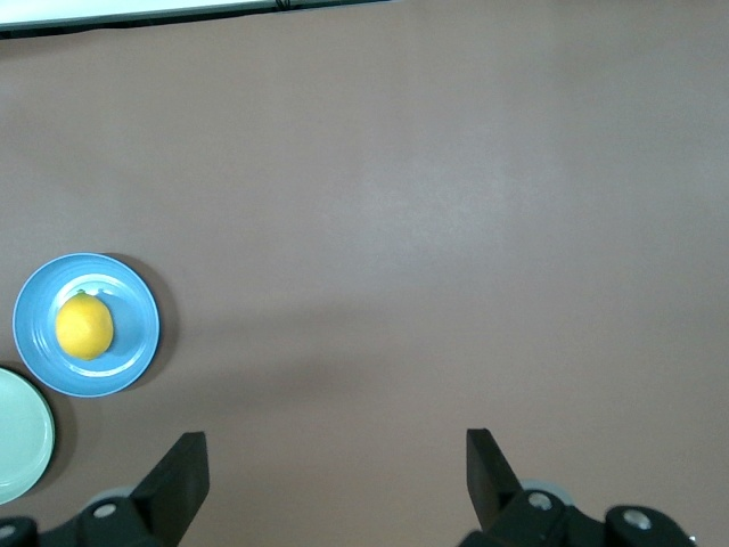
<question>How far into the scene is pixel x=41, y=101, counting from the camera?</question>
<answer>approx. 60.4 centimeters</answer>
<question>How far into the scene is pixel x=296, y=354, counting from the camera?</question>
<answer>approx. 62.1 centimeters</answer>
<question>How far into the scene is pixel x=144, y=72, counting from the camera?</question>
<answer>approx. 60.3 centimeters</answer>
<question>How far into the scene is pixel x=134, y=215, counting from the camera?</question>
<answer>approx. 61.2 centimeters</answer>
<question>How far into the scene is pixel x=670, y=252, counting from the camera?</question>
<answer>approx. 61.3 centimeters</answer>
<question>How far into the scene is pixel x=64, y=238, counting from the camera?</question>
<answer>approx. 61.3 centimeters</answer>
